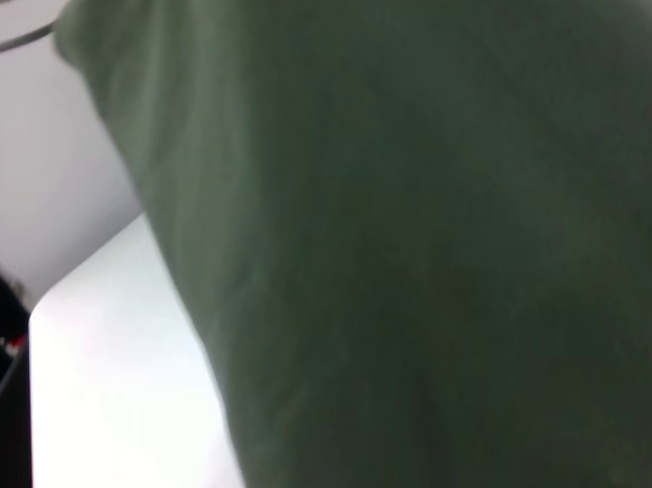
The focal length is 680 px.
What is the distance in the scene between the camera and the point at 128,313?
56.5cm

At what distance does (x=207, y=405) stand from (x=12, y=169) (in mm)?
402

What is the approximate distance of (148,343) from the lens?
0.510 meters

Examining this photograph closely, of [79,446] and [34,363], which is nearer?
[79,446]

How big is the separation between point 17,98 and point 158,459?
1.366 feet

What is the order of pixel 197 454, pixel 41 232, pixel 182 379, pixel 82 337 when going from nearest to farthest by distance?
pixel 197 454 → pixel 182 379 → pixel 82 337 → pixel 41 232

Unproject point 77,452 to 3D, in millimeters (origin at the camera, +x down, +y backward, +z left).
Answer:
(138, -453, 164)

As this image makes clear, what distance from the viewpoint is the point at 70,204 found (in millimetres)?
715

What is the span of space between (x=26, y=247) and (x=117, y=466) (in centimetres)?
37.8

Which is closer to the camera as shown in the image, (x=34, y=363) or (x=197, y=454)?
(x=197, y=454)

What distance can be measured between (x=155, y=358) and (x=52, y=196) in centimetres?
30.0

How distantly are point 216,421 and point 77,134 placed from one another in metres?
0.407

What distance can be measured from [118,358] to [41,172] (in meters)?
0.269

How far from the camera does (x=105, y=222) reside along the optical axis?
733 millimetres

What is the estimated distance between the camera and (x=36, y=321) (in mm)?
663

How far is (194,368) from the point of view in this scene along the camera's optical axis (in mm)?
446

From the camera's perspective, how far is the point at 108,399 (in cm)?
47.9

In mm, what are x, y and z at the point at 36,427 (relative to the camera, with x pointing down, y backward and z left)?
(137, -510, 215)

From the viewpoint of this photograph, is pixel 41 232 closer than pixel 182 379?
No

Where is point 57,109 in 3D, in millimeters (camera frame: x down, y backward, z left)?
(-131, -669, 261)

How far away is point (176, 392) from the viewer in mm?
438

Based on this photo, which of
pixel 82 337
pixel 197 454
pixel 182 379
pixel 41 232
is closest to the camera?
pixel 197 454

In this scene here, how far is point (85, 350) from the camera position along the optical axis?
0.558 meters
